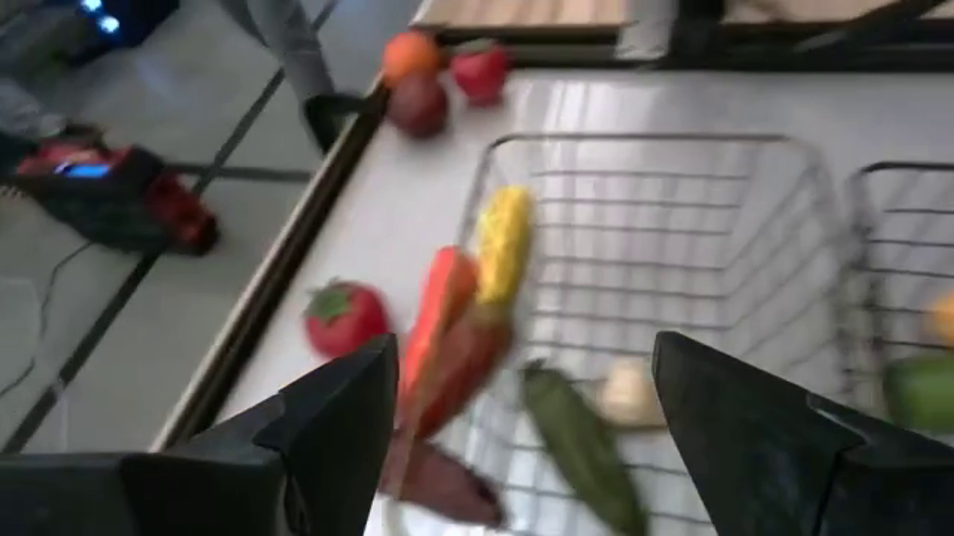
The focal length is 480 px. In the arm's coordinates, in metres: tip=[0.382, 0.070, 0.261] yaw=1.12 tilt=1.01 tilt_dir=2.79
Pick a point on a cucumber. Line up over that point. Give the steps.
Cucumber: at (580, 445)
Going straight down, the gripper lands: below the picture
Gap right in the picture ~ 0.018 m
Gap up in the picture ~ 0.050 m
Picture right, in the arm's axes = (cos(yaw), sin(yaw)) = (cos(1.12), sin(1.12)) = (0.436, 0.900)
Picture up, in the arm's axes = (-sin(yaw), cos(yaw)) = (-0.900, 0.436)
Move = gap right * picture right + gap up * picture up = 0.018 * (0.436, 0.900) + 0.050 * (-0.900, 0.436) = (-0.037, 0.038) m
New position = tip + move = (0.382, 0.070) + (-0.037, 0.038) = (0.345, 0.108) m
Length of the move = sqrt((-0.037)**2 + 0.038**2) = 0.053 m
Lined up to begin with (within 0.02 m)? 0.053 >= 0.02, so no
